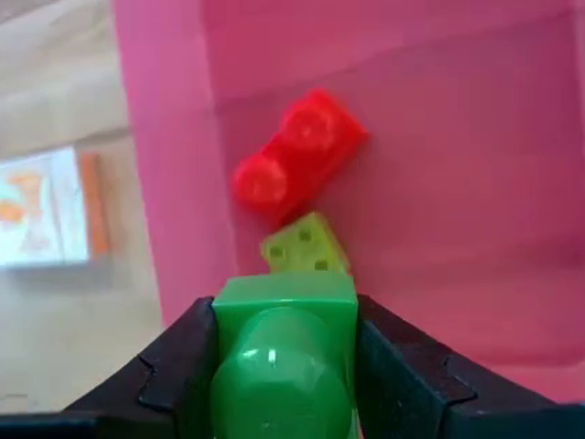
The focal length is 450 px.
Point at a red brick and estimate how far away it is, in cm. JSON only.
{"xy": [300, 149], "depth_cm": 19.2}
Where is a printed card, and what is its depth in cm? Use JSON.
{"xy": [35, 207], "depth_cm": 27.4}
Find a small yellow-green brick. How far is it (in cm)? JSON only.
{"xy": [304, 249], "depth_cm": 21.4}
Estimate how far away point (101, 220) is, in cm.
27.5
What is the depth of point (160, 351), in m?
0.077
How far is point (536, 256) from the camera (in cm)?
20.0
